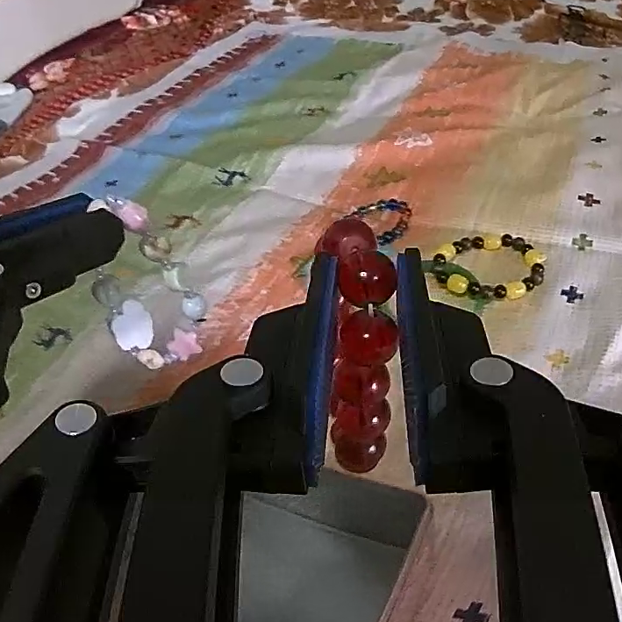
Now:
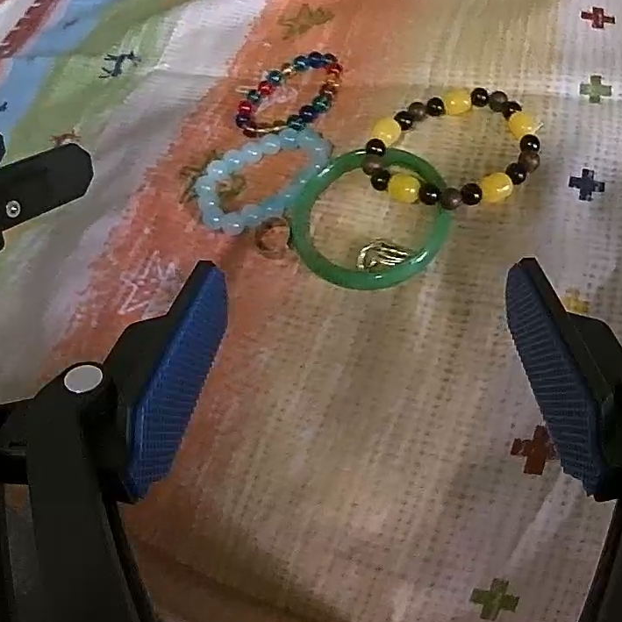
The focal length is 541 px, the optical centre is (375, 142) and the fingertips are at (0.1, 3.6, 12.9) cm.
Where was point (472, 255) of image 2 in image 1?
[496, 327]
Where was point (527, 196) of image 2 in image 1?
[534, 298]
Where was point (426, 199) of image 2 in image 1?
[471, 291]
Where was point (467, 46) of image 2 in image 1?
[499, 209]
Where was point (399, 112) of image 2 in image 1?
[454, 242]
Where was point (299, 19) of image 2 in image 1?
[379, 176]
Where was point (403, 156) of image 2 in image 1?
[456, 267]
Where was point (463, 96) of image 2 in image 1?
[496, 239]
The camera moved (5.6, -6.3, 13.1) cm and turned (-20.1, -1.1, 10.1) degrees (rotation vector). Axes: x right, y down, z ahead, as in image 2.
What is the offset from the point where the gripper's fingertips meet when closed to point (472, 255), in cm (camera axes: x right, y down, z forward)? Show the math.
Match in image 1: (496, 327)
Lens distortion: too large to triangulate
Estimated depth ≈ 22.2 cm
Right of the camera ≈ 4.1 cm
Down from the camera ≈ 4.8 cm
Offset = (right, down, depth) - fingertips = (4.1, 4.8, 22.2) - (0.1, 3.6, 12.9) = (4.0, 1.2, 9.3) cm
Between the fingers? no
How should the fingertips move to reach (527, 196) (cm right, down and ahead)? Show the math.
Match in image 1: (534, 298)
Lens distortion: too large to triangulate
Estimated depth ≈ 23.1 cm
Right of the camera ≈ 6.7 cm
Down from the camera ≈ 2.4 cm
Offset = (right, down, depth) - fingertips = (6.7, 2.4, 23.1) - (0.1, 3.6, 12.9) = (6.6, -1.2, 10.2) cm
Between the fingers? no
